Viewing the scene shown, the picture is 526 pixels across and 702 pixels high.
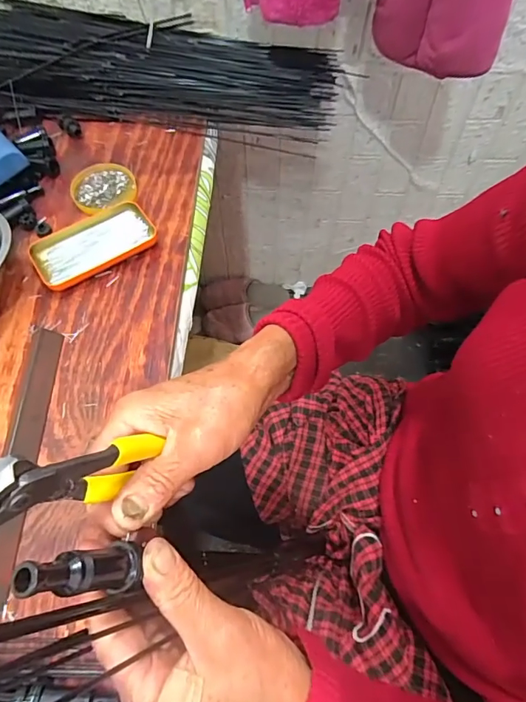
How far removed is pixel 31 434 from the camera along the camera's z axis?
0.433 metres

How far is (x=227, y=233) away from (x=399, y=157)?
49.9 cm

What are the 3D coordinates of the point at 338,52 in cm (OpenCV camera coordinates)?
(14.0, -55.1, 81.0)

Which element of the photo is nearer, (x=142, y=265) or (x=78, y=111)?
(x=142, y=265)

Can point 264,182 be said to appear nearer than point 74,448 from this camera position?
No

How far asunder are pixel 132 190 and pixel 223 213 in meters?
0.633

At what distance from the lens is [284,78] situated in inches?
27.56

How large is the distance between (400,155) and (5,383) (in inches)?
36.99

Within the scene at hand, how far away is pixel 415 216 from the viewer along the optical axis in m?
1.179

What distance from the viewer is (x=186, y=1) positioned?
2.419ft

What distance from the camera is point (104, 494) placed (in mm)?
237

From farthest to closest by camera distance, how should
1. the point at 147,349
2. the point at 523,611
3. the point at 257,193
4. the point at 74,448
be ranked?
the point at 257,193
the point at 147,349
the point at 74,448
the point at 523,611

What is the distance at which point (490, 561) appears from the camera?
27.8cm

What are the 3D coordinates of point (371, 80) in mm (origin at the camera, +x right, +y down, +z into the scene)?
(215, -533, 867)

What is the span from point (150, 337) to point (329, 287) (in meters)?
0.228

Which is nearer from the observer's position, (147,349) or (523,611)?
(523,611)

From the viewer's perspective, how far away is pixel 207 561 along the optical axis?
71.9 cm

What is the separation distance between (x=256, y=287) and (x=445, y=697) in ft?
3.798

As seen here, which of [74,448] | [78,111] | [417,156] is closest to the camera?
[74,448]

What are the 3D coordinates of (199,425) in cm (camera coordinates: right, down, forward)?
(-3.5, 4.1, 24.2)

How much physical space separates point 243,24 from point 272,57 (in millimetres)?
95

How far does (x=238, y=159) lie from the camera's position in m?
1.049

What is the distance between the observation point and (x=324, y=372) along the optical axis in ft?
1.114
